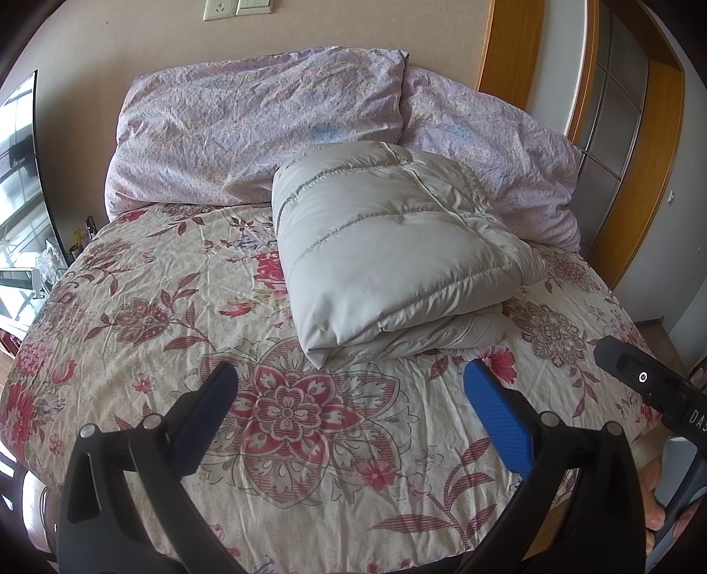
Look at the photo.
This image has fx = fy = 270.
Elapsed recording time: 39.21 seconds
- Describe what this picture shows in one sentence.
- A puffy, off-white quilted item lies folded on a bed with a floral cover and two pillows, with dark gripper fingers in the foreground.
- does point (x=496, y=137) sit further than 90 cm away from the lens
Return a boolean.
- false
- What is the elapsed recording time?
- 39.21 seconds
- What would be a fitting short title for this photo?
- Folded jacket on a bed
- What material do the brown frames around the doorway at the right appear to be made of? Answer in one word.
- Wood
